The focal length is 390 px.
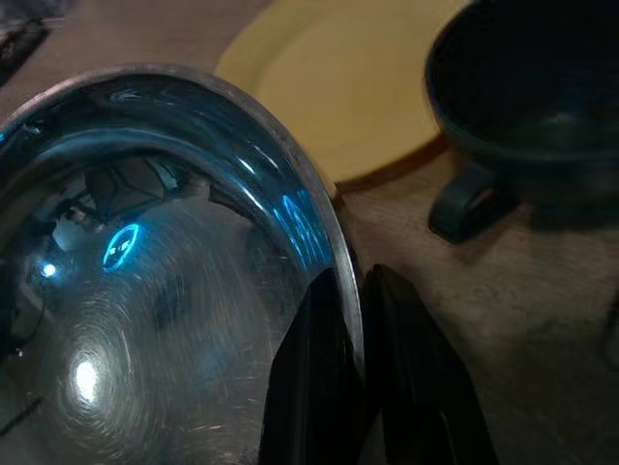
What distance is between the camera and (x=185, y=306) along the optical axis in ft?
0.45

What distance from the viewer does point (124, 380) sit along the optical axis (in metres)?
0.14

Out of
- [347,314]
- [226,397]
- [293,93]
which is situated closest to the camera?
[347,314]

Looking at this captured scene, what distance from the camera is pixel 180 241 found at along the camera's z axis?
0.14 metres

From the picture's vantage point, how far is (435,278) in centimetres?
16.7

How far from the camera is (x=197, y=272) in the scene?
0.454 feet

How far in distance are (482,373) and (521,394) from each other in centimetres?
1.4

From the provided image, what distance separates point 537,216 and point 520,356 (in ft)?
0.19

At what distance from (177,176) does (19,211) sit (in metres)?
0.07

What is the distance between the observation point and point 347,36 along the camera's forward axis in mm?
270

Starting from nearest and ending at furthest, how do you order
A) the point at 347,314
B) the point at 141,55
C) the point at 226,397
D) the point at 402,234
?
the point at 347,314 < the point at 226,397 < the point at 402,234 < the point at 141,55

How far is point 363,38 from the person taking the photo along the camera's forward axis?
0.860 ft

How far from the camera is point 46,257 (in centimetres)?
15.6

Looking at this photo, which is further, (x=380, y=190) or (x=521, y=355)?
(x=380, y=190)

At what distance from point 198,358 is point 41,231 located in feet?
0.29

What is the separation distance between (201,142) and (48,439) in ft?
0.39

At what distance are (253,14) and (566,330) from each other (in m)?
0.32

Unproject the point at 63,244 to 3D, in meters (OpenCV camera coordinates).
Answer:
(-0.100, 0.007, 0.156)

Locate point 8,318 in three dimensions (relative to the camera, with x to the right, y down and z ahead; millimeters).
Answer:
(-117, 36, 150)

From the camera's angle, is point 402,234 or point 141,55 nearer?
point 402,234

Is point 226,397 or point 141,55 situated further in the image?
point 141,55

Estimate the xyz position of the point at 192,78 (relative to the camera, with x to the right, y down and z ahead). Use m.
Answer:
(-0.033, -0.040, 0.107)

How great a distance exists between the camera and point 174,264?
0.14 m
